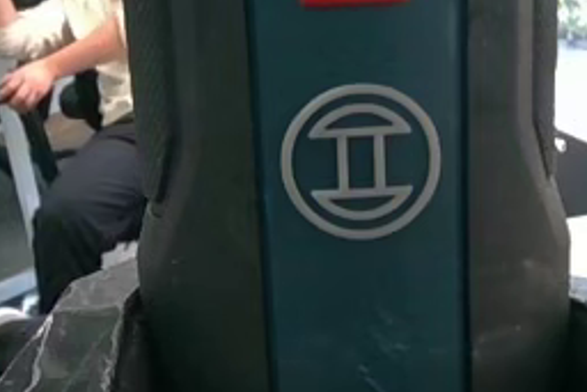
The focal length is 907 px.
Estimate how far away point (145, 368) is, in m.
0.077
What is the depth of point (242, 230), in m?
0.069
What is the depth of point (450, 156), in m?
0.067
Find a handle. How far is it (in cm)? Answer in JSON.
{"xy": [352, 104], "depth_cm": 6.6}
